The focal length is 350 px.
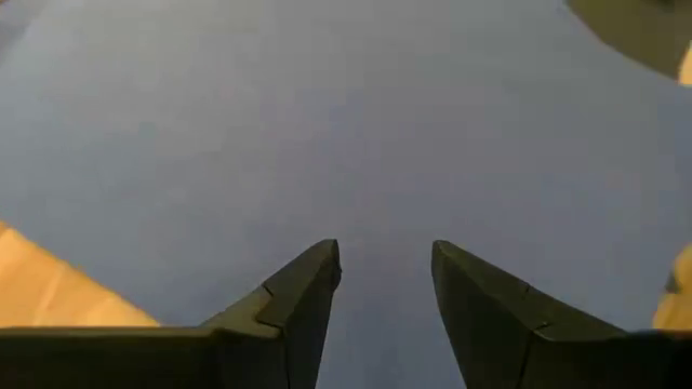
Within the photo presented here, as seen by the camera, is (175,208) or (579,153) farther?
(579,153)

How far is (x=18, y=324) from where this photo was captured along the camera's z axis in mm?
121

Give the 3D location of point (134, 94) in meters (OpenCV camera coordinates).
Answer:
(-0.092, -0.044, 0.148)

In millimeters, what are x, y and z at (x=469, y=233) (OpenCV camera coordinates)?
(54, 16, 157)

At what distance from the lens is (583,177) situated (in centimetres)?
17.5

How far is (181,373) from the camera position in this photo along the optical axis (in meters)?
0.035

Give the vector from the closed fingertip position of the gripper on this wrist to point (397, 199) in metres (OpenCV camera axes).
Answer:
(0.011, -0.019, 0.046)

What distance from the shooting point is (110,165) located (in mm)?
139

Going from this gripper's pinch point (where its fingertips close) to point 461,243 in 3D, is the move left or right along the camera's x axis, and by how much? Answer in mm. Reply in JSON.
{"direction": "right", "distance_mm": 40}

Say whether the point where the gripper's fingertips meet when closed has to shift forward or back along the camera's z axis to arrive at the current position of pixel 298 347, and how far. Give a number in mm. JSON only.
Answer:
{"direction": "back", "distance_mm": 43}

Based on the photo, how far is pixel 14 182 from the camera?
13.2 cm

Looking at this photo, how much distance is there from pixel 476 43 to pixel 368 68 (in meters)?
0.063

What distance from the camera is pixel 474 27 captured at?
0.188 m

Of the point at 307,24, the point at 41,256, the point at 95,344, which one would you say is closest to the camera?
the point at 95,344

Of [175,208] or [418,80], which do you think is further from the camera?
[418,80]

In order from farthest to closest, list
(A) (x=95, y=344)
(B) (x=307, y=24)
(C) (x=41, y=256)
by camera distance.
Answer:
1. (B) (x=307, y=24)
2. (C) (x=41, y=256)
3. (A) (x=95, y=344)

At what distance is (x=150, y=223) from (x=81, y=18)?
9.9 centimetres

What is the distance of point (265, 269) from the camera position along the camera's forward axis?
139mm

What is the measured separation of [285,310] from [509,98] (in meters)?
0.166

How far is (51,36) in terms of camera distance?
14.9 cm

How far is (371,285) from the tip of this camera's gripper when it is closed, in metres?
0.038

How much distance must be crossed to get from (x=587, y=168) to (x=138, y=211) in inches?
8.24

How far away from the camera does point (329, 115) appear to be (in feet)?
0.527

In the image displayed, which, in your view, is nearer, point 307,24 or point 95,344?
point 95,344

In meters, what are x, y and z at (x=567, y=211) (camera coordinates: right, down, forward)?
(0.106, 0.006, 0.168)

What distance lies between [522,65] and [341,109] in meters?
0.105
